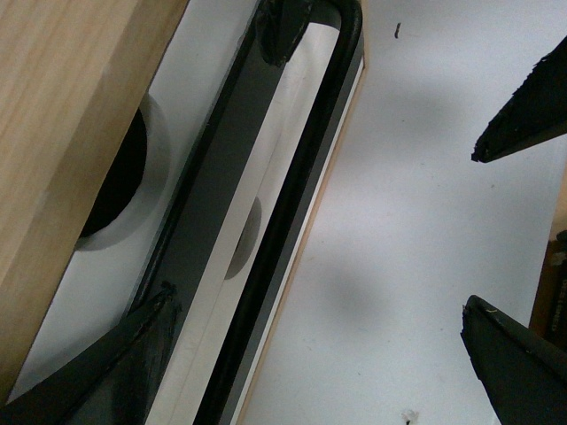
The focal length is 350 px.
Of the spot at (x=309, y=324) and the spot at (x=289, y=198), the camera is closer to the spot at (x=289, y=198).
From the viewpoint of this photo, the spot at (x=494, y=213) is 23.3cm away.
Looking through the camera, the handle at (x=285, y=222) is about 12.3cm away.
From where the picture was taken, the spot at (x=230, y=70) is about 10.7cm away.
The distance from the camera to the spot at (x=358, y=91) is 27.9cm.
The handle at (x=285, y=222) and the spot at (x=109, y=245) are 5.7cm apart.
Along the optical axis, the spot at (x=386, y=357) is offset behind the spot at (x=109, y=245) by 14.3cm.
